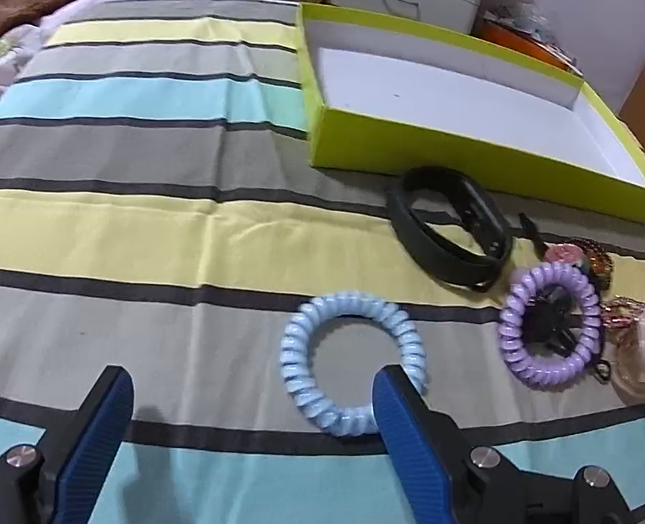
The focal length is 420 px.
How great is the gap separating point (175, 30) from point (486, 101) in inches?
9.58

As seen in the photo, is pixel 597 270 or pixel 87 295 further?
pixel 597 270

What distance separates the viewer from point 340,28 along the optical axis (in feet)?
0.911

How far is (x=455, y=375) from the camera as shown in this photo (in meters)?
0.151

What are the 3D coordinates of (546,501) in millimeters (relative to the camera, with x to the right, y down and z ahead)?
(51, 51, 71)

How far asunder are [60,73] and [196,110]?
0.361 ft

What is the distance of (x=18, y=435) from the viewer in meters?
0.101

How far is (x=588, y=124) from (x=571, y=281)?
25.8 centimetres

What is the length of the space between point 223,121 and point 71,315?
129 mm

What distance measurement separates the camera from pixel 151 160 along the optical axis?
0.182 meters

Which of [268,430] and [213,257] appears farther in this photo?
[213,257]

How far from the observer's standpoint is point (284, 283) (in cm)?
15.8

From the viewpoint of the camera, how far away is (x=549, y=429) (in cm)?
14.6

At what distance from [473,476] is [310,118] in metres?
0.173

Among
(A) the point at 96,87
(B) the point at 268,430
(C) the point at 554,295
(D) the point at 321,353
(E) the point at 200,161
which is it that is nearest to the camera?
(B) the point at 268,430

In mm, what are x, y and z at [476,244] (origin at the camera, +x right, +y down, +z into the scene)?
(76, -8, 196)

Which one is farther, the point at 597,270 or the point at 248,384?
the point at 597,270

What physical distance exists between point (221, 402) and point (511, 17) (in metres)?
1.426

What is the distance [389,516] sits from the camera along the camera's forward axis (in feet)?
0.380

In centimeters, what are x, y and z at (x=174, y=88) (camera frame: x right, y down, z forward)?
(-8.4, -10.3, 22.1)

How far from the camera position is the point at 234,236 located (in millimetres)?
166

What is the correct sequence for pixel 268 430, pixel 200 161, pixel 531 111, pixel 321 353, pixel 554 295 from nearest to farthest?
1. pixel 268 430
2. pixel 321 353
3. pixel 554 295
4. pixel 200 161
5. pixel 531 111

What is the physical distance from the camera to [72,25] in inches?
10.35
